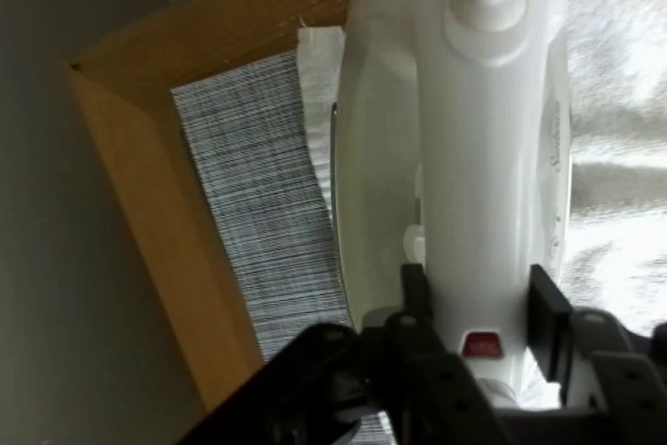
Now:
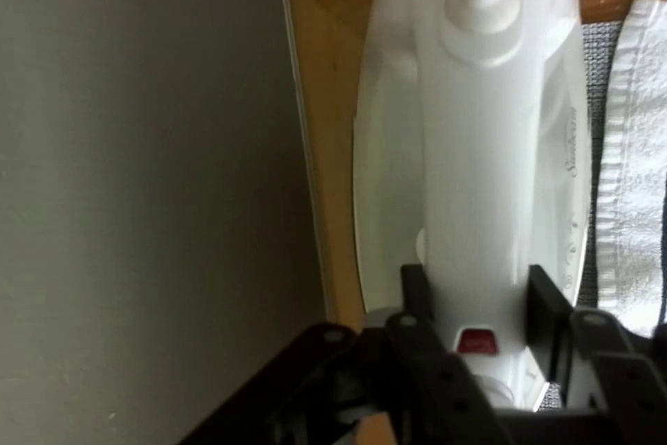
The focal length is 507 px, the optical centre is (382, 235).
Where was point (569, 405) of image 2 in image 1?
on the gripper
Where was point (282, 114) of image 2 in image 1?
hidden
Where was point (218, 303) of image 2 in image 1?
[147, 329]
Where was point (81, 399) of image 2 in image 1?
[8, 429]
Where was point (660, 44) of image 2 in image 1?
[323, 61]
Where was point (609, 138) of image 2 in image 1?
[308, 142]
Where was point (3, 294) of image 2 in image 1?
out of view
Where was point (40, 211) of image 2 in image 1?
out of view
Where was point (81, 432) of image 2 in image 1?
out of view
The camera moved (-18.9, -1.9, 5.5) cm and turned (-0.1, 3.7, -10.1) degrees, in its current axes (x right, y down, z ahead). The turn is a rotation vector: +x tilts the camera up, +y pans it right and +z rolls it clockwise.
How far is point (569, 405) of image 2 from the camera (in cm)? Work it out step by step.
In image 1: it moves with the camera, so can't triangulate
Estimated depth ~ 12.3 cm
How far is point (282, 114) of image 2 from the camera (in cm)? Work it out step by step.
In image 1: hidden, so can't triangulate
Estimated depth ~ 81.8 cm
